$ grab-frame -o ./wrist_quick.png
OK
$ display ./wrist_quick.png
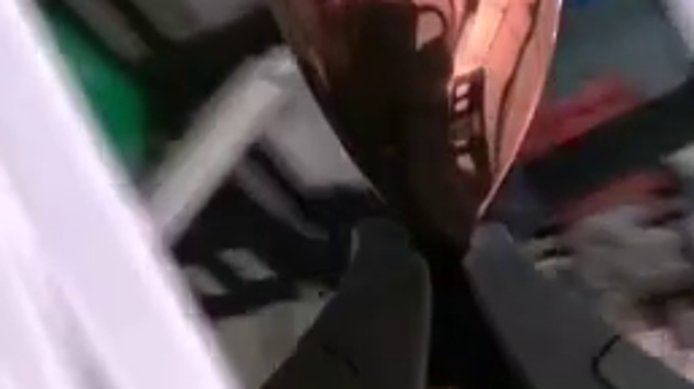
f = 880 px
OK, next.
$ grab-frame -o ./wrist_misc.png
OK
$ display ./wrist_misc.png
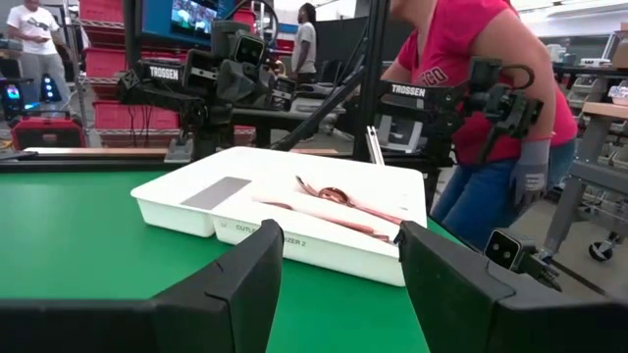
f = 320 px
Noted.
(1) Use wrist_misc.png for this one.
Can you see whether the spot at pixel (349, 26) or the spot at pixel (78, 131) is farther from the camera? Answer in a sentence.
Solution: Between the spot at pixel (349, 26) and the spot at pixel (78, 131), the more distant from the lens is the spot at pixel (78, 131).
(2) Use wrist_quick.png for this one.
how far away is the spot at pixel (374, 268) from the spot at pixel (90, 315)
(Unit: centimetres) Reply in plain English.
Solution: Straight-line distance, the spot at pixel (90, 315) to the spot at pixel (374, 268): 31.8 centimeters.
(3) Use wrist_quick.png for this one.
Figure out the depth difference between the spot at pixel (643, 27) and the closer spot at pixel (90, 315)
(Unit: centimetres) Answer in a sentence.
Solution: Compared with the spot at pixel (90, 315), the spot at pixel (643, 27) is farther from the lens by 355.0 centimeters.
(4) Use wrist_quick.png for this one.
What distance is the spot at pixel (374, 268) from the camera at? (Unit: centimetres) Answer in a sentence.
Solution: The estimated depth of the spot at pixel (374, 268) from the camera is 9.0 centimeters.
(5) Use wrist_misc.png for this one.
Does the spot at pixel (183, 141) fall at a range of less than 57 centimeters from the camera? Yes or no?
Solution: No.
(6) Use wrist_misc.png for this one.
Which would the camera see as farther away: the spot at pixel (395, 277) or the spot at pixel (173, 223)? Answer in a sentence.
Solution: Given the spot at pixel (395, 277) and the spot at pixel (173, 223), the farther one from the lens is the spot at pixel (173, 223).
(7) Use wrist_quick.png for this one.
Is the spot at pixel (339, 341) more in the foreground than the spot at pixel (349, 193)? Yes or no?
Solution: Yes.
